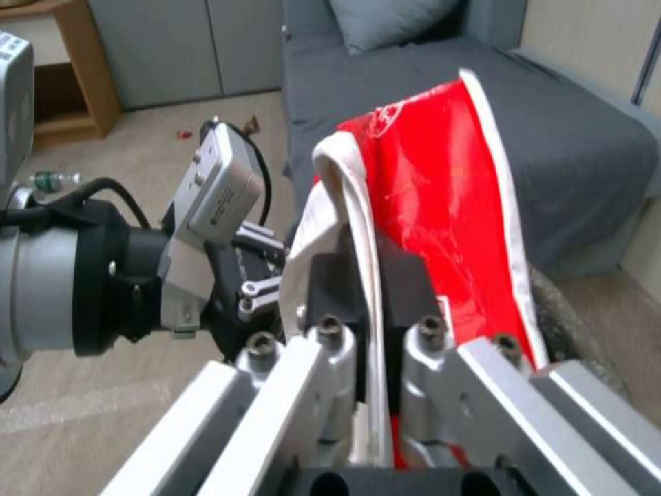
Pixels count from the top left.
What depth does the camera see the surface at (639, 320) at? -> It's about 74.8 centimetres away.
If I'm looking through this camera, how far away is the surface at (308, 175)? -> Depth: 63.1 centimetres.
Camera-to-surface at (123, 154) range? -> Somewhere near 163.6 centimetres.
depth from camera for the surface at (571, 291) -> 82.8 centimetres, roughly.
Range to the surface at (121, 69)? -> I'd estimate 187.0 centimetres.
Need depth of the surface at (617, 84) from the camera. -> 80.5 centimetres or so.
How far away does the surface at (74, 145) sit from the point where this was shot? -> About 175.4 centimetres.
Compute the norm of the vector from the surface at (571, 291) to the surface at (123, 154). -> 184.7 centimetres
